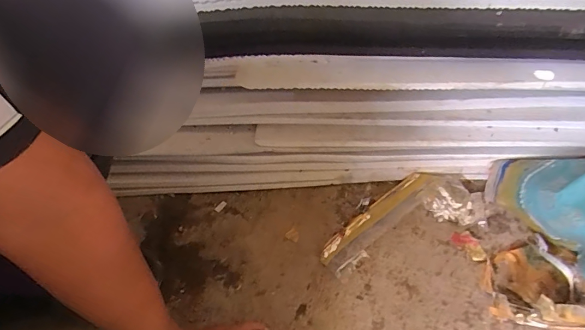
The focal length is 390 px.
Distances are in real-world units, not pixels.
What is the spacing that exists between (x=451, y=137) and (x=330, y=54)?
24.1 cm

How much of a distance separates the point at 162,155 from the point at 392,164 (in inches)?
15.17

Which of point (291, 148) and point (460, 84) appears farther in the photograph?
point (291, 148)

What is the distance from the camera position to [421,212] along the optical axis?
0.636 metres

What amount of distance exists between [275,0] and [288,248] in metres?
0.362

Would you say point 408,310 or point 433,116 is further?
point 433,116

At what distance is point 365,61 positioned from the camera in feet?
1.775

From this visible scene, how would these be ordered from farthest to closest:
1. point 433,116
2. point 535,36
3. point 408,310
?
point 433,116 → point 408,310 → point 535,36

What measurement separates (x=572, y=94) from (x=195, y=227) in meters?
0.625

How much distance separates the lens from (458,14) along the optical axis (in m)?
0.483

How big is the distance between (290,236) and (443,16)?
1.261ft

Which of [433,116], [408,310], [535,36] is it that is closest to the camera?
[535,36]

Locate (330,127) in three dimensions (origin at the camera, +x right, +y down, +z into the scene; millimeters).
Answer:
(61, -59, 613)

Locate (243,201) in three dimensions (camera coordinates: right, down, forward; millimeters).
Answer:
(-86, 63, 670)

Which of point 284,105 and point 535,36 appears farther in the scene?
point 284,105

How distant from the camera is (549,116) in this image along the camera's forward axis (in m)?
0.603

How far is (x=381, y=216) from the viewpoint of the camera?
0.613 metres

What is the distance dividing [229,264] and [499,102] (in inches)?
19.34

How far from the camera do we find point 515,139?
0.607m

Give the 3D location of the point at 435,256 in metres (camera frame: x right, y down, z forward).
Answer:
(0.221, 0.142, 0.598)

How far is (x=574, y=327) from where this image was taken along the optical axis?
1.608 feet

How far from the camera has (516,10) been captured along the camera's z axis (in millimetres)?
473

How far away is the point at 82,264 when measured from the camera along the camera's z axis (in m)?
0.314
